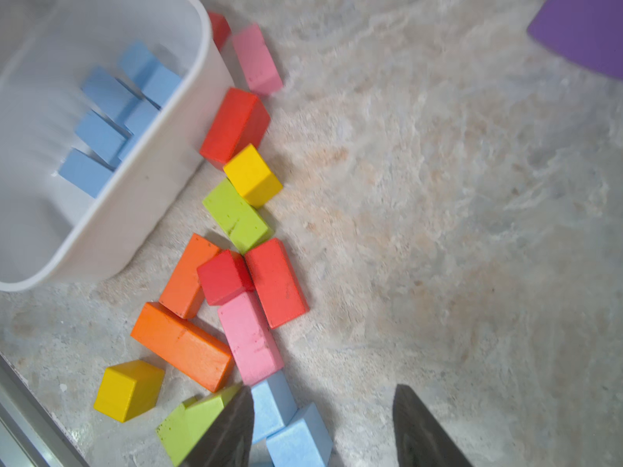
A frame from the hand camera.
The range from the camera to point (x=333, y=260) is 8 inches.
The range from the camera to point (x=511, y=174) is 8 inches.
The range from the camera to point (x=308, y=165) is 9 inches.
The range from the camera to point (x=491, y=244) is 7 inches.
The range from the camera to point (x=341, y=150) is 9 inches.
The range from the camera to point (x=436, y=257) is 8 inches.
